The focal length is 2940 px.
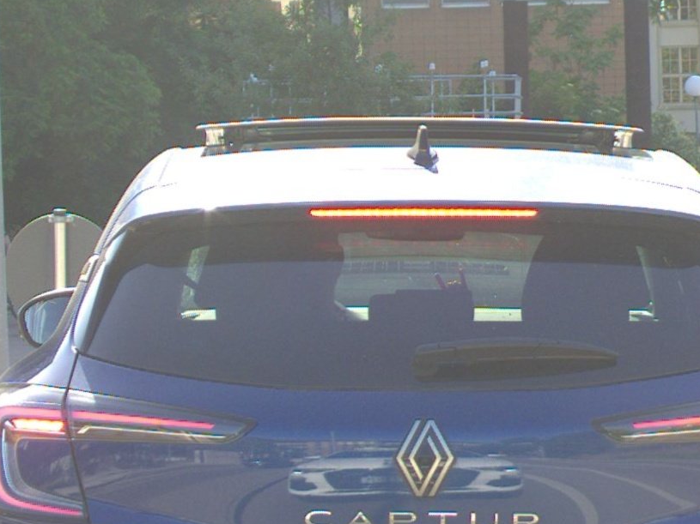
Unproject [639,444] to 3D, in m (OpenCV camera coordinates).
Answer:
(0.48, 0.30, 4.90)

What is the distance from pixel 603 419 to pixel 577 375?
0.34 ft

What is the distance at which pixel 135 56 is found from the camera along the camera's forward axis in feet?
179

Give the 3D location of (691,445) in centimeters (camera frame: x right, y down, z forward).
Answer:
(58, 31, 494)

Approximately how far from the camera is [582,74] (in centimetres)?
6351

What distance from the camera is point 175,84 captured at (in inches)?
2139

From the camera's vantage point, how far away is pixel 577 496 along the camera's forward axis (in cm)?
486

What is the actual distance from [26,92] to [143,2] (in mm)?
10406

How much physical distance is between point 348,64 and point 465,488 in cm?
3642

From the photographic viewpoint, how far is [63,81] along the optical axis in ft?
185

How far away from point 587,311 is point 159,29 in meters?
57.2

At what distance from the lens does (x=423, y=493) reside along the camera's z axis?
4.87 metres

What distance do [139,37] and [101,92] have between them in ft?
32.4

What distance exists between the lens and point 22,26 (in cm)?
5283

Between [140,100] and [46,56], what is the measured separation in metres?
9.36

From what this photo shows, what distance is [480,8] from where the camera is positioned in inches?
3122

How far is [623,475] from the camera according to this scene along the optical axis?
16.1ft

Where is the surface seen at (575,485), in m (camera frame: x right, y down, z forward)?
(0.37, 0.37, 4.86)
